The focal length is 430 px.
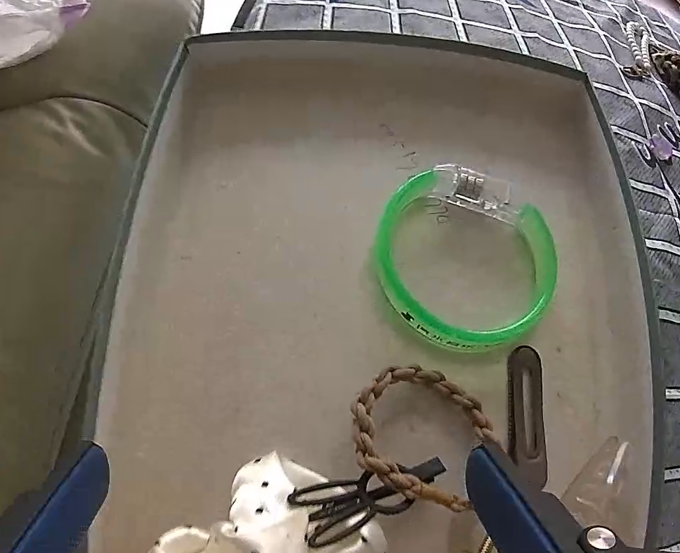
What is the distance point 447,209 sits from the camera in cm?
18.9

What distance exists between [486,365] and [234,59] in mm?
184

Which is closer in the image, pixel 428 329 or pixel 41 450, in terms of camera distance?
pixel 428 329

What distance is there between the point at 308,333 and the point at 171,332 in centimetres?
5.6

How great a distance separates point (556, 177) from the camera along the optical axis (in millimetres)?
200

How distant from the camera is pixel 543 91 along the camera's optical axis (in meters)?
0.198

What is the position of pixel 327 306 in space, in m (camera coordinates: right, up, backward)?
(-0.005, -0.012, -0.170)

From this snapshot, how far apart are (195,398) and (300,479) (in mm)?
52

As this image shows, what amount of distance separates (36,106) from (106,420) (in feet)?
1.162

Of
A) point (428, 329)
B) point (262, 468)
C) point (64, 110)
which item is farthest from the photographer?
point (64, 110)

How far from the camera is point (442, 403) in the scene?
15.7 cm

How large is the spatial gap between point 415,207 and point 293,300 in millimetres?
67

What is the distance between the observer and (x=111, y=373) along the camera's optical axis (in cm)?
13.6

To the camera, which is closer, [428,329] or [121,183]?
[428,329]

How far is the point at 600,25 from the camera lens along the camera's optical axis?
273mm

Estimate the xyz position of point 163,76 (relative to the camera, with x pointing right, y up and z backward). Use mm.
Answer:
(-170, 207, -378)

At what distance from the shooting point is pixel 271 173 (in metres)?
0.192

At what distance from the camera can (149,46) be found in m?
0.358

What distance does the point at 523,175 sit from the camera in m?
0.198

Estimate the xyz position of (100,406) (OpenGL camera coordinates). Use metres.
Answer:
(-0.083, -0.044, -0.129)

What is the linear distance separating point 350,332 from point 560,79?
0.173m

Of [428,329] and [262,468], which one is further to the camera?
[428,329]

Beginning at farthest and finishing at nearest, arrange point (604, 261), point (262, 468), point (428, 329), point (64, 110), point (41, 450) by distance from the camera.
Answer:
point (64, 110) > point (41, 450) > point (604, 261) > point (428, 329) > point (262, 468)
